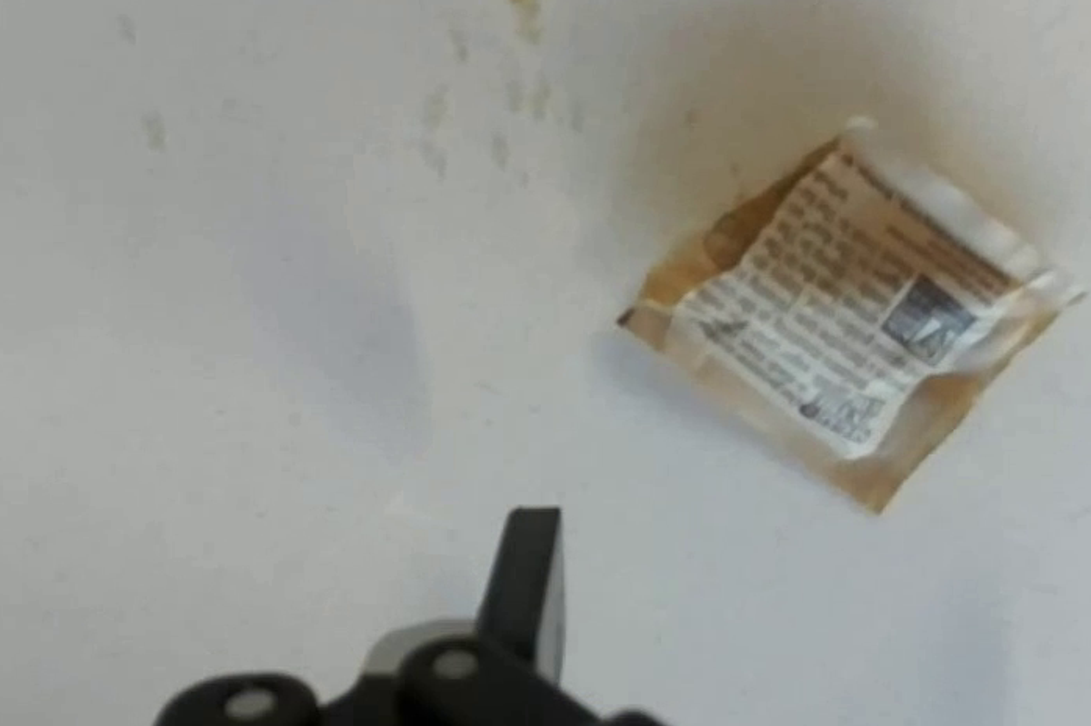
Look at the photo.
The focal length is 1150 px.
Could you tell me the width of the brown packet seen at (844,311)? (in m) Roughly is fine.
0.05 metres

What depth would a depth sensor at the camera report for the brown packet seen at (844,311)? (in m) Roughly is fine.
0.17 metres

